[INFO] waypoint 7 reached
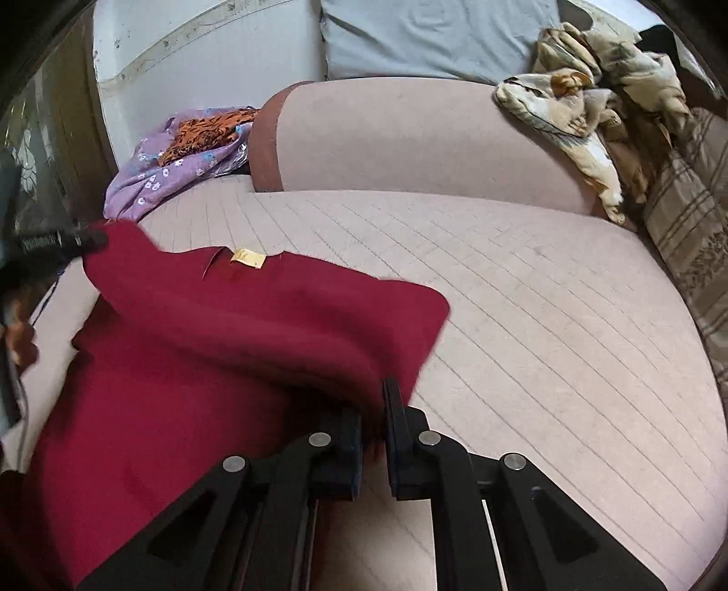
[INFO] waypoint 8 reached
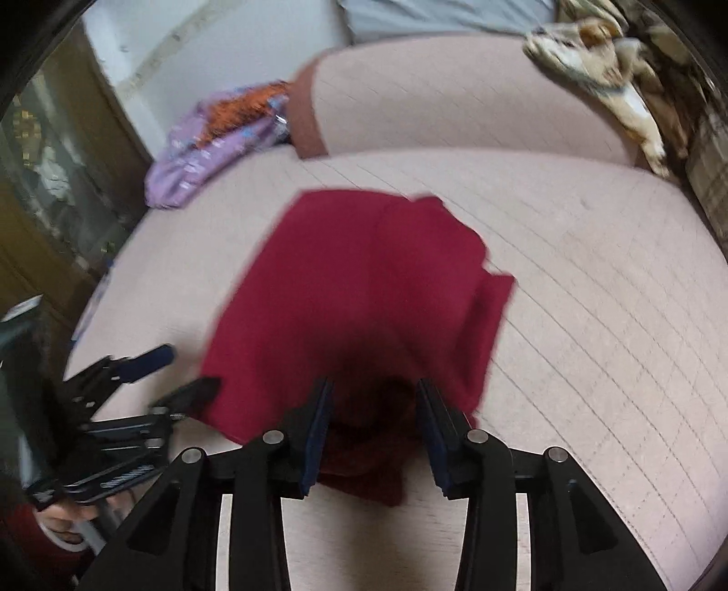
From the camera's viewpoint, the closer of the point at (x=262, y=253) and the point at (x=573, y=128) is the point at (x=262, y=253).
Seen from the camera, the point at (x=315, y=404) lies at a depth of 10 cm.
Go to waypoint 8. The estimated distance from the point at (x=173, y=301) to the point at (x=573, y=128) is 70 cm.
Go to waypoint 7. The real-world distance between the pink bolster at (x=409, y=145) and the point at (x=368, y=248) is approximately 24 cm.
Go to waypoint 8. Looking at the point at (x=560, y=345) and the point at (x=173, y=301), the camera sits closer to the point at (x=560, y=345).
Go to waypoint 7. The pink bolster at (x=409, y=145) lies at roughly 41 cm from the camera.
